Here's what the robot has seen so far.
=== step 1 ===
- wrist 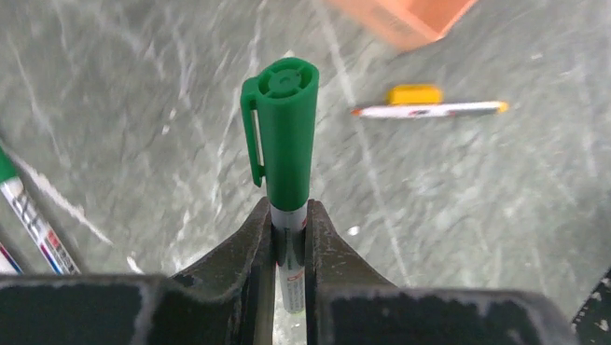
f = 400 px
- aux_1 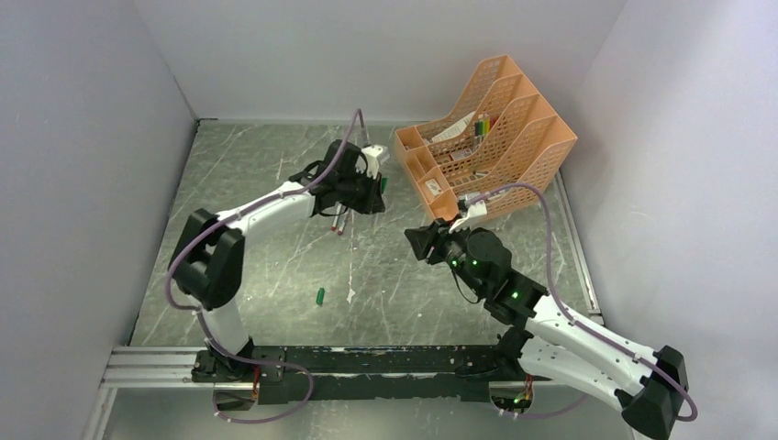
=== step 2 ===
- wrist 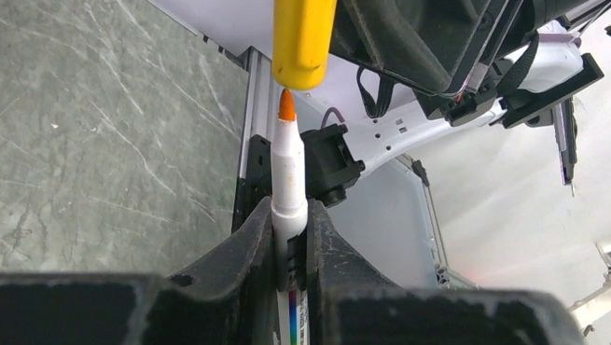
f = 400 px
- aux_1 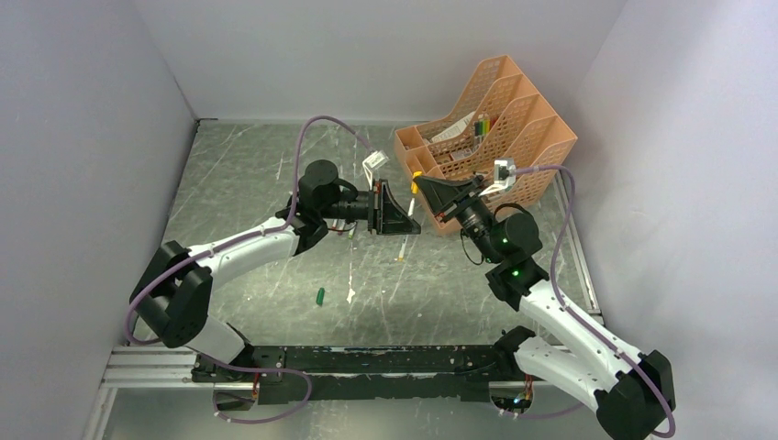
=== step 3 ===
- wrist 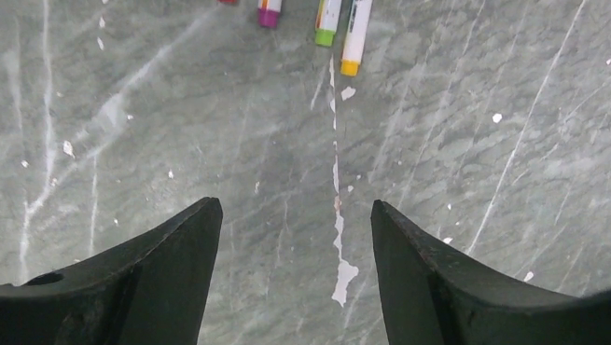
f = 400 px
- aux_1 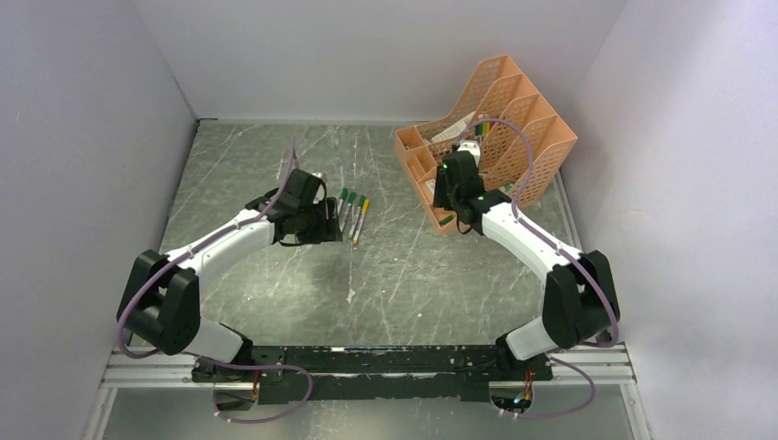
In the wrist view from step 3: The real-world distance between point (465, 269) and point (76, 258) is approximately 20.4 cm.
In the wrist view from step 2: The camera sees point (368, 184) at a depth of 78.8 cm.
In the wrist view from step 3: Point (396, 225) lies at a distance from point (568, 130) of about 25.3 cm.
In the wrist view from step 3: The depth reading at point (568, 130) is 29.1 cm.
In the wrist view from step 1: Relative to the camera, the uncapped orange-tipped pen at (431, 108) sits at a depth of 29.8 cm.
